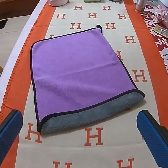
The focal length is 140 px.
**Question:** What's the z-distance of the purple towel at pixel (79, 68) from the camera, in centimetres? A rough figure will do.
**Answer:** Its depth is about 42 cm.

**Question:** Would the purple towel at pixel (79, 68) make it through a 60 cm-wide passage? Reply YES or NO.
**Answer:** YES

